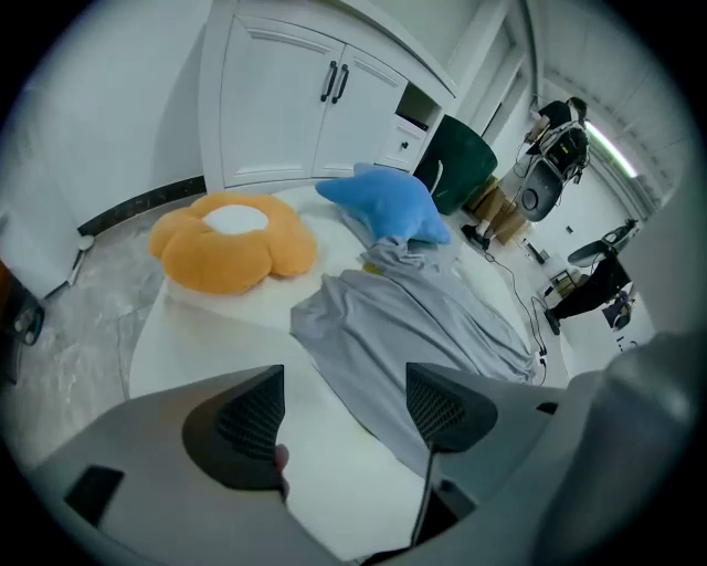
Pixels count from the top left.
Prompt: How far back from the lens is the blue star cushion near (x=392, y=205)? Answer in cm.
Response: About 34.0cm.

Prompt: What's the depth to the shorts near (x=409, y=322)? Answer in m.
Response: About 0.248m.

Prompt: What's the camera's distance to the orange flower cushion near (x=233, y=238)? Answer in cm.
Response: About 20.7cm.

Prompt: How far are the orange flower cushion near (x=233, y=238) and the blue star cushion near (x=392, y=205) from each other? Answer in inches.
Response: About 12.3in.

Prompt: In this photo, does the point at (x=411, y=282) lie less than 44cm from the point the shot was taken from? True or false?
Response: True.

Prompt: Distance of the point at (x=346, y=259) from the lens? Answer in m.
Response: About 0.364m.

